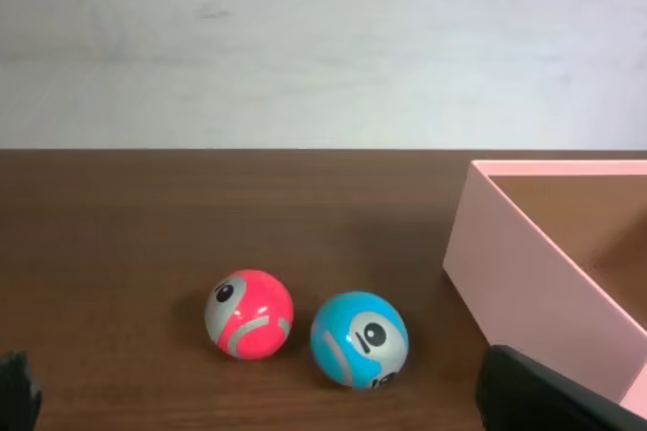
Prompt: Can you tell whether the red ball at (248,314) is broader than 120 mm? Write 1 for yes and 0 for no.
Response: 0

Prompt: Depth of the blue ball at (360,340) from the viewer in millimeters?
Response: Maybe 266 mm.

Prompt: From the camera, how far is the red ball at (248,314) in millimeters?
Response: Its depth is about 282 mm.

